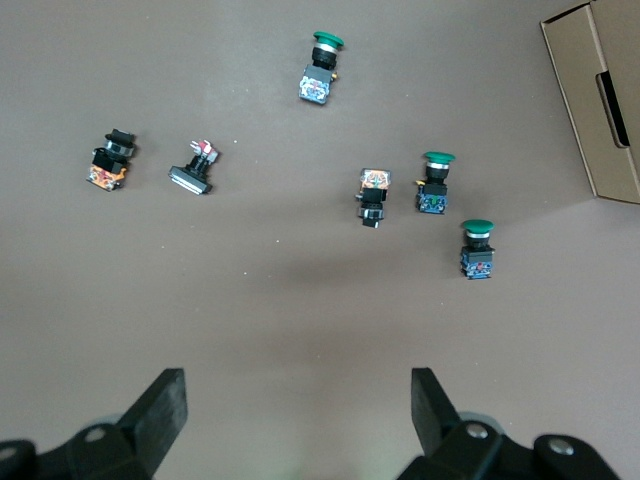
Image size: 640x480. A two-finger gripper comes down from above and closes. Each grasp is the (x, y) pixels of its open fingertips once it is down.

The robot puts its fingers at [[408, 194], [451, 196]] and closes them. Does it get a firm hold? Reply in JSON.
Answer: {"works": true}

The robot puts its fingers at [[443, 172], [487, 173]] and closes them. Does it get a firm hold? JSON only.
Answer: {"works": false, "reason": "finger_hits_object"}

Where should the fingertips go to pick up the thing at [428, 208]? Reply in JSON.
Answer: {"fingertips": [[408, 179], [451, 184]]}

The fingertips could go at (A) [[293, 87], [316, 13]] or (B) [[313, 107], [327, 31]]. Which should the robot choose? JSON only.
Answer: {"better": "B", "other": "slips"}

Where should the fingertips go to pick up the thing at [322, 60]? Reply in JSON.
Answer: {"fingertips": [[299, 63], [344, 77]]}

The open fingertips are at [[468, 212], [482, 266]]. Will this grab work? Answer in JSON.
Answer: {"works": false, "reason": "finger_hits_object"}

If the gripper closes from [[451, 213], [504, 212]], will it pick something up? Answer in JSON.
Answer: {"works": false, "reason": "slips"}

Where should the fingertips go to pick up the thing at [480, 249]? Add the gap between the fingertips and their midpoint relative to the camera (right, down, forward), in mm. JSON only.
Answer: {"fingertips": [[454, 248], [495, 246]], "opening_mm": 57, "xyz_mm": [214, 9, 542]}

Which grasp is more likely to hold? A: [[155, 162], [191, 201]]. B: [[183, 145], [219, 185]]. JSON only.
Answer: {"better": "B", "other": "slips"}

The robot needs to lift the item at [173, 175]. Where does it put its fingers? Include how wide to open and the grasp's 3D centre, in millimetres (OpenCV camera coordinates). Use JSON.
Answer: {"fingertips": [[194, 196], [203, 135]], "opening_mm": 82, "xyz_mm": [-163, -100, 511]}

